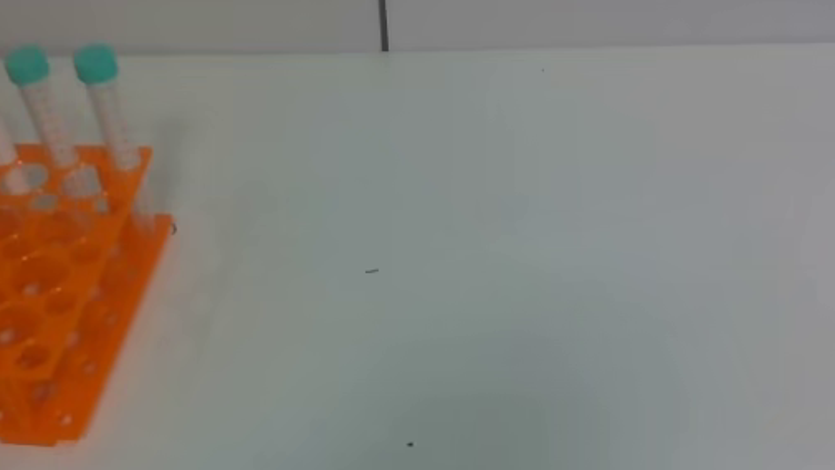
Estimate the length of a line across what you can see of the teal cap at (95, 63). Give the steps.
Real span ≈ 1.9 cm
Edges: (77, 67), (116, 60)
Span in pixels = √((116 − 77)² + (67 − 60)²) = 40 px
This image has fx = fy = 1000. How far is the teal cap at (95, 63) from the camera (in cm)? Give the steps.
Depth = focal length × real span / span in pixels = 1000 × 1.9 / 40 = 47.5 cm
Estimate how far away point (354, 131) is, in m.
0.647
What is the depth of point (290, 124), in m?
0.659
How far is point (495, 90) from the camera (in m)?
0.666
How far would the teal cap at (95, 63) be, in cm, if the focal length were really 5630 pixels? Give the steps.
Depth = focal length × real span / span in pixels = 5630 × 1.9 / 40 = 267.4 cm
